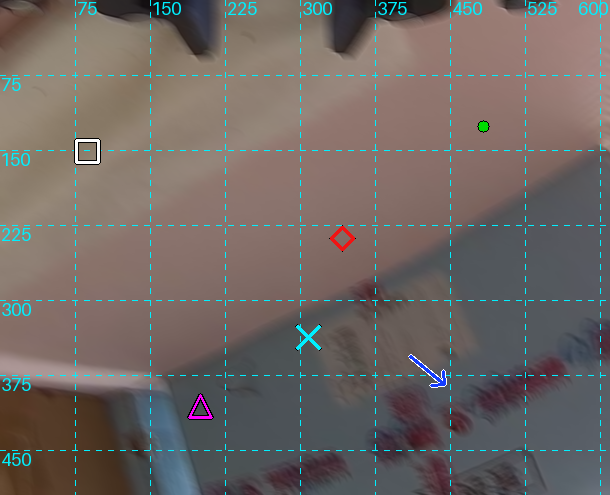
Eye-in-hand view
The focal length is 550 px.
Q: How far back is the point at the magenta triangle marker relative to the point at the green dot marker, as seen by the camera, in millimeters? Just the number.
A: 216
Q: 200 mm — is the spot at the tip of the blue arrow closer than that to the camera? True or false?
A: false
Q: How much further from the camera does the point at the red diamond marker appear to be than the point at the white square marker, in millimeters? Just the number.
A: 187
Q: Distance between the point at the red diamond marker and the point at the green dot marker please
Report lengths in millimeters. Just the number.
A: 122
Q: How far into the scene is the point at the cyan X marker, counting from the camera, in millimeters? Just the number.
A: 487
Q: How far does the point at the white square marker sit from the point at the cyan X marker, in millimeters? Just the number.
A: 338
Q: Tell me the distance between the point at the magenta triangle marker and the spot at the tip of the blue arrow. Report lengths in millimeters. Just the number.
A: 234
